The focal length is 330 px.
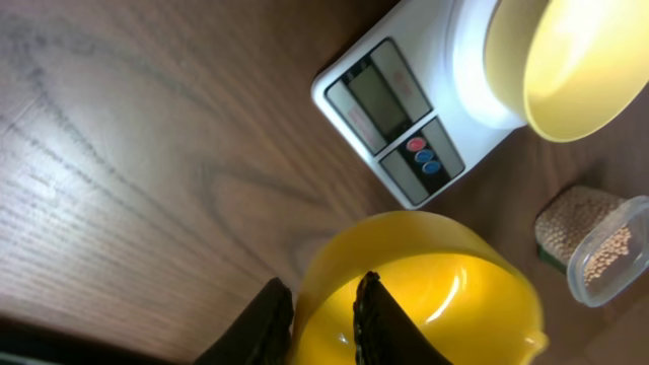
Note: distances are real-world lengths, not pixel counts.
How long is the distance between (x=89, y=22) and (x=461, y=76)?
0.729 ft

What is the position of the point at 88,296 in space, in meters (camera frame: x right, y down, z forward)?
(-0.170, 0.081, 0.233)

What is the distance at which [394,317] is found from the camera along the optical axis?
0.07 m

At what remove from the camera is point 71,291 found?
0.743 ft

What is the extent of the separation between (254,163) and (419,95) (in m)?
0.12

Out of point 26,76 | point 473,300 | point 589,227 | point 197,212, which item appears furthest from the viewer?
point 589,227

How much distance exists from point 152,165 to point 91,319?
0.14m

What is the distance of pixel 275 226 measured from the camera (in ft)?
0.87

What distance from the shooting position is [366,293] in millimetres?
83

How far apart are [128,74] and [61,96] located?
0.116 ft

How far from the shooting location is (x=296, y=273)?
297 millimetres

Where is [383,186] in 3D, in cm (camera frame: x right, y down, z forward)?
(4.9, 0.2, 28.7)

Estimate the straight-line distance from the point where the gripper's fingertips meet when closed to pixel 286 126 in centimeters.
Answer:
15.4

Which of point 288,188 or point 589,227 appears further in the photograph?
point 589,227

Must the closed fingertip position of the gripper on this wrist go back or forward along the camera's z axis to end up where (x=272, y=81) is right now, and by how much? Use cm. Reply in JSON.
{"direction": "forward", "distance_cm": 11.5}

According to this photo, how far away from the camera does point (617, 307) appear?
2.257 ft

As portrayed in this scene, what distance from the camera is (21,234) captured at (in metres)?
0.20

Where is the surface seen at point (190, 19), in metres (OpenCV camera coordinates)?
(-0.075, -0.089, 0.178)

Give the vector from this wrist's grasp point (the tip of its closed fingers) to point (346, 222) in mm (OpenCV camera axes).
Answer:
(18, 1, 196)

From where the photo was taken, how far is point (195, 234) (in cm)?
24.1

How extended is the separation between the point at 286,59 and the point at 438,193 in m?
0.17

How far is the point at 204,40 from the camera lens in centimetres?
18.5

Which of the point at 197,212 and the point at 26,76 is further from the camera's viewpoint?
the point at 197,212

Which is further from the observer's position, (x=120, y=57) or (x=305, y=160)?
(x=305, y=160)

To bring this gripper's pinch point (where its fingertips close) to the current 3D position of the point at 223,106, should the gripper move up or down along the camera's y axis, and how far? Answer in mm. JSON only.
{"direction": "up", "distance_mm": 82}

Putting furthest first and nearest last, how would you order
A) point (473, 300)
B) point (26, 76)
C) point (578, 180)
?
point (578, 180), point (26, 76), point (473, 300)

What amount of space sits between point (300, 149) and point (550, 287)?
1.644 feet
